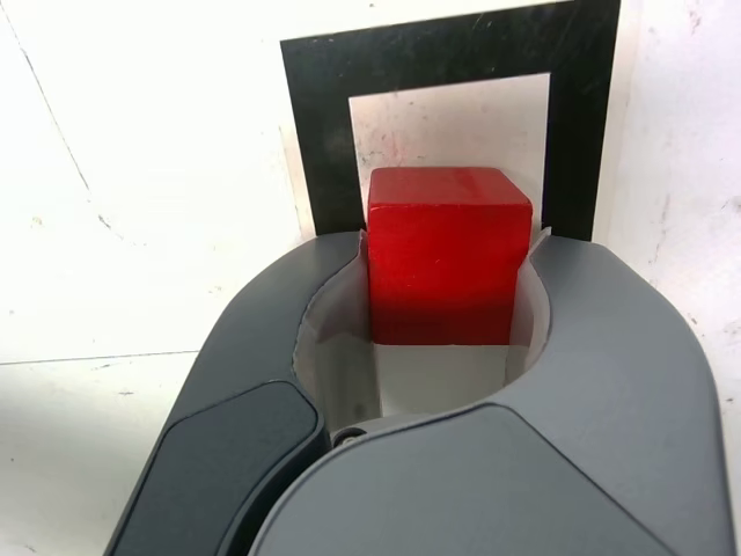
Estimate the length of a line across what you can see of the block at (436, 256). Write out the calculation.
Real span ≈ 3.9 cm
Edges: (368, 256), (525, 256)
Apparent span = 525 - 368 = 157 px
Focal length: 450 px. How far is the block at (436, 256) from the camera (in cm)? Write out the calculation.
Distance = focal length * real span / apparent span = 450 * 3.9 / 157 = 11.2 cm
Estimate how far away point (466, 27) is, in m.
0.130
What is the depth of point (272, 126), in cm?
14.6
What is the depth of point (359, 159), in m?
0.150
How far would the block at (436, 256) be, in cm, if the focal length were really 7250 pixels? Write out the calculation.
Distance = focal length * real span / apparent span = 7250 * 3.9 / 157 = 180.1 cm
